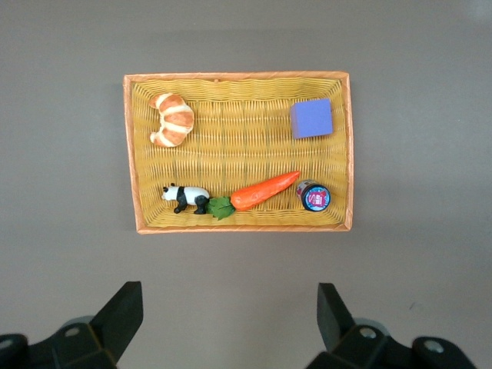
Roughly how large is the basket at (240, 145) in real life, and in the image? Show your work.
Real span: about 39.7 cm
Edges: (128, 153), (352, 150)
Apparent span = sqrt((352 - 128)^2 + (153 - 150)^2) = 224 px
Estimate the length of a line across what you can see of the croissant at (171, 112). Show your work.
Real span: about 9.6 cm
Edges: (171, 93), (172, 146)
Apparent span = sqrt((172 - 171)^2 + (146 - 93)^2) = 53 px
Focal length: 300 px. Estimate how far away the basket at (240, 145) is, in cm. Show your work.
Depth = focal length * real span / apparent span = 300 * 39.7 / 224 = 53.2 cm
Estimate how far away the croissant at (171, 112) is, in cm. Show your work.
Depth = focal length * real span / apparent span = 300 * 9.6 / 53 = 54.3 cm
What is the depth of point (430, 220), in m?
0.605
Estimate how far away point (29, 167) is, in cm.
59.2
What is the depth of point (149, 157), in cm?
57.2
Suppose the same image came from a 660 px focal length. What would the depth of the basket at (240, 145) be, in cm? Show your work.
Depth = focal length * real span / apparent span = 660 * 39.7 / 224 = 117.0 cm
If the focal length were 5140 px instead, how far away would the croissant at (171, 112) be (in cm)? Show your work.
Depth = focal length * real span / apparent span = 5140 * 9.6 / 53 = 931.0 cm
